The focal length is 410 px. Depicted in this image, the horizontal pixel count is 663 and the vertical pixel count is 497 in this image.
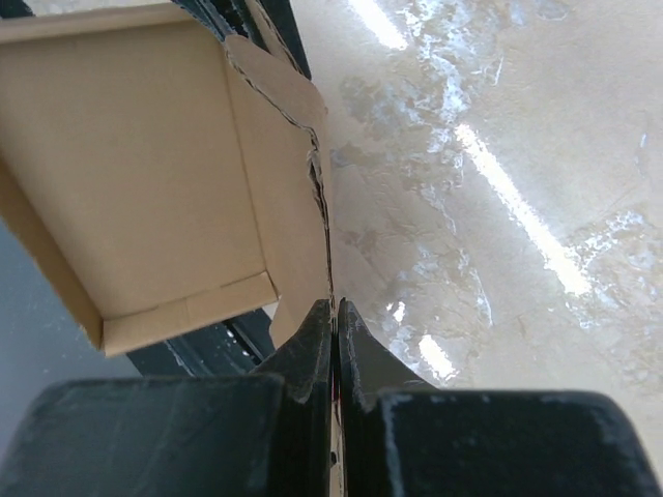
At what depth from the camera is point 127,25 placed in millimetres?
198

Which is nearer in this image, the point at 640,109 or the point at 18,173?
the point at 18,173

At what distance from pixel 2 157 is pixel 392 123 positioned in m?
0.25

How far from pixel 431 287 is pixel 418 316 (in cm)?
2.8

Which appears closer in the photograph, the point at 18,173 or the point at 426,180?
the point at 18,173

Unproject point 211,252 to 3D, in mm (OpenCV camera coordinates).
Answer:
(-92, -2, 292)

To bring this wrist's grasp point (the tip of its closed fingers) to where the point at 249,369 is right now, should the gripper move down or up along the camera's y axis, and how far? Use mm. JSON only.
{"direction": "down", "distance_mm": 92}

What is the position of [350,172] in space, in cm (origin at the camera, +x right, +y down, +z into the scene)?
(0.9, -6.9, 34.0)

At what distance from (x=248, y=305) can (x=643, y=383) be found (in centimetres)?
31.5

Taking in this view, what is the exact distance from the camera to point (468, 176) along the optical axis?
32.0 centimetres

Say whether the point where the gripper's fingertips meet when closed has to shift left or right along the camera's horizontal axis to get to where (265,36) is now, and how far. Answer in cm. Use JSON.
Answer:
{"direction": "left", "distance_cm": 1.9}

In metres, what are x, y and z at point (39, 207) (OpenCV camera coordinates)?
(-0.174, -0.027, 0.234)

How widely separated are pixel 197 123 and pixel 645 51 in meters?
0.31

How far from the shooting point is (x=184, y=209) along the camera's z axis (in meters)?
0.27

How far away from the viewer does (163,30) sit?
20.7 centimetres

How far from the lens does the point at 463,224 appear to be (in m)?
0.33

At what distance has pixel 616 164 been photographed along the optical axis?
0.969 feet

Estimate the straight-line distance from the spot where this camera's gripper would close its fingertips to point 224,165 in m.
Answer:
0.15

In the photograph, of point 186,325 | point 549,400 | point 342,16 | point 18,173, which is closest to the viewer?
point 549,400

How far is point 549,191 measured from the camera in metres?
0.31

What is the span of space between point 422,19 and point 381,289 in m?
0.21

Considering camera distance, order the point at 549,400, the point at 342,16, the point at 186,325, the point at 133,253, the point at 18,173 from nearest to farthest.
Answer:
the point at 549,400, the point at 18,173, the point at 133,253, the point at 186,325, the point at 342,16

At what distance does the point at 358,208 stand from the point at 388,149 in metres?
0.05

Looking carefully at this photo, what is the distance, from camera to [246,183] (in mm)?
272

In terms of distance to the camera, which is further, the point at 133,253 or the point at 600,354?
the point at 600,354

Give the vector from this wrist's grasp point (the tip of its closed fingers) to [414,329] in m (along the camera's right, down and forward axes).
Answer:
(0.066, 0.047, 0.202)

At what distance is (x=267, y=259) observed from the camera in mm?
306
